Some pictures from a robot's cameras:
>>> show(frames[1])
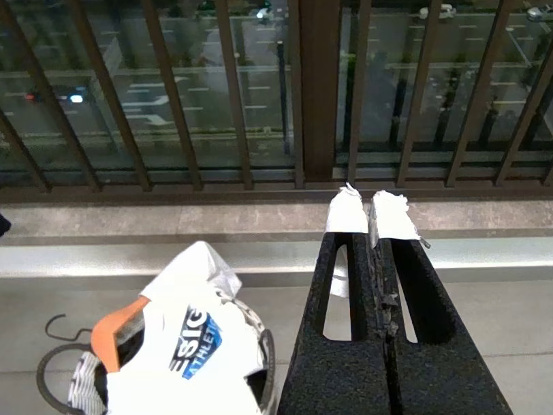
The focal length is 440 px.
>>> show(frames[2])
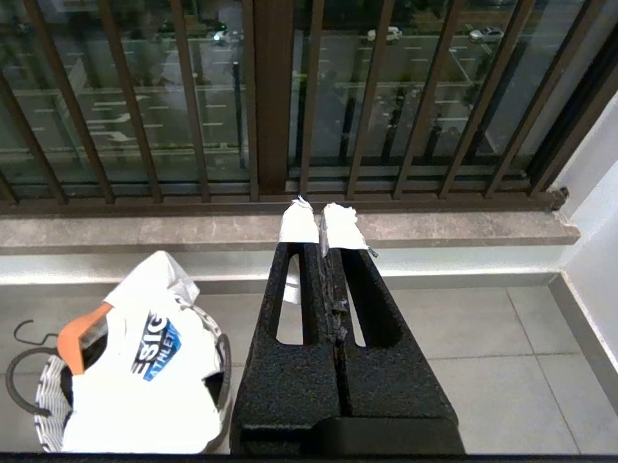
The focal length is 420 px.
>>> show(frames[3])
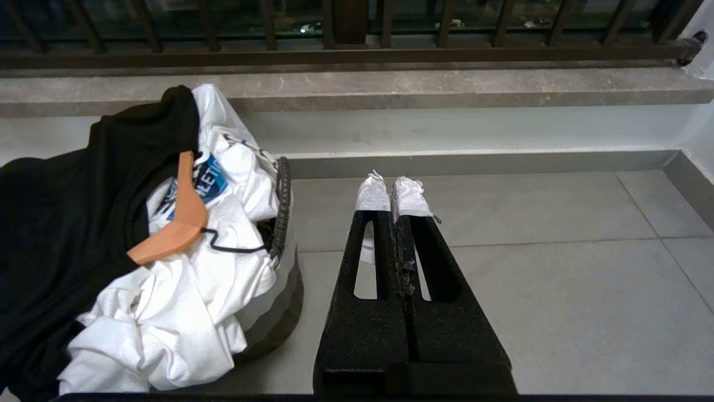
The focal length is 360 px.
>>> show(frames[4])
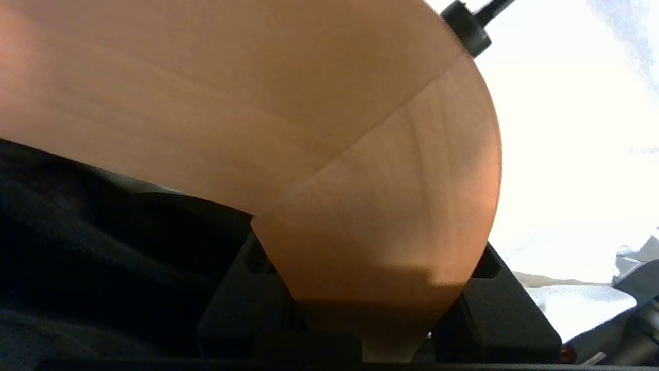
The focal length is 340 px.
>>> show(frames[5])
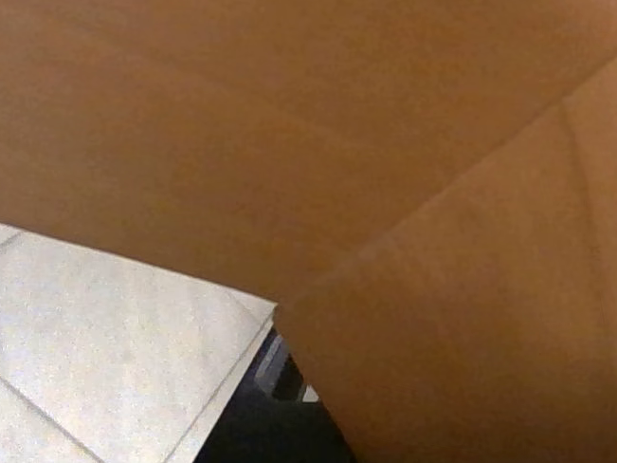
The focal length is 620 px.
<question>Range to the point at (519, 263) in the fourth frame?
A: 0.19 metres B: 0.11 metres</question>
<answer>A</answer>
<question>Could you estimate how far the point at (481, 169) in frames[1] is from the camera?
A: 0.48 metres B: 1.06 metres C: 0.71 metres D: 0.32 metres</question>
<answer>B</answer>
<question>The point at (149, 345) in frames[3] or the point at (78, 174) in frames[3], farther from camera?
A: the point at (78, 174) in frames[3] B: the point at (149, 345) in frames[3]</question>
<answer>A</answer>
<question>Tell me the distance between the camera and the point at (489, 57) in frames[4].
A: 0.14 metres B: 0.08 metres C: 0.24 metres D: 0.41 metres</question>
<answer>A</answer>
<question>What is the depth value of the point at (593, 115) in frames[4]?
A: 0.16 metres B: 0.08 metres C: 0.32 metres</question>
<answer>A</answer>
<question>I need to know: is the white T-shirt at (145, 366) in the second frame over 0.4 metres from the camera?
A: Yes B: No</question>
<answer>A</answer>
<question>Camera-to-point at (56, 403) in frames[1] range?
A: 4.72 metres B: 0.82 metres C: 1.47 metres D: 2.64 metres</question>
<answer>B</answer>
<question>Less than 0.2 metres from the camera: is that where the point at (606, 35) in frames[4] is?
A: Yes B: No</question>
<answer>A</answer>
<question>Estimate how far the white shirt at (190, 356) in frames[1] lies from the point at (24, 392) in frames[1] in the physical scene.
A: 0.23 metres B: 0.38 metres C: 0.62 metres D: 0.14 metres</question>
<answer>C</answer>
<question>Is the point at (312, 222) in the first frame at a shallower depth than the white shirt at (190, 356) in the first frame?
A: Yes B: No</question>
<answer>B</answer>
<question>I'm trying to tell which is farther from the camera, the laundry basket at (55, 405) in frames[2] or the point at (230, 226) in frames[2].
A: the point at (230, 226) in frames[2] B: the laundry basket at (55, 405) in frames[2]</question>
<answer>A</answer>
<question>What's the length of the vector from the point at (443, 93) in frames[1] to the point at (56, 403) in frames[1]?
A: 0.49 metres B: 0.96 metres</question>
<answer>B</answer>
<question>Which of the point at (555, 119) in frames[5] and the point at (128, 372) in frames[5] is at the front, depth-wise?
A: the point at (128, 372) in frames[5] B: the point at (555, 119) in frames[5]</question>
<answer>B</answer>
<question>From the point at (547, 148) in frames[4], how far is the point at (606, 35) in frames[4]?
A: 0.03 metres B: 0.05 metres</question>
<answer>B</answer>
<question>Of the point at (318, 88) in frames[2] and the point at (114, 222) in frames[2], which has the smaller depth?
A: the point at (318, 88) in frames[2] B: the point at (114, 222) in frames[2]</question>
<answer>A</answer>
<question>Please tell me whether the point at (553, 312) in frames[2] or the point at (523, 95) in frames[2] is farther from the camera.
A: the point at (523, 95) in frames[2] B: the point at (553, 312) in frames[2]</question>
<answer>B</answer>
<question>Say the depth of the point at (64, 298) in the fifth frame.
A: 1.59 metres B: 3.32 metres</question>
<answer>A</answer>
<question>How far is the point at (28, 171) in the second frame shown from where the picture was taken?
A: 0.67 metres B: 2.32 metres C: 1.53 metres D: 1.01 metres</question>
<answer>D</answer>
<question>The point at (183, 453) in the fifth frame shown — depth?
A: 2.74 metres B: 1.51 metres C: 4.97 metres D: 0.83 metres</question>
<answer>B</answer>
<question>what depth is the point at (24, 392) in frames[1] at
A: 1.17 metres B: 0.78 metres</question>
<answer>A</answer>
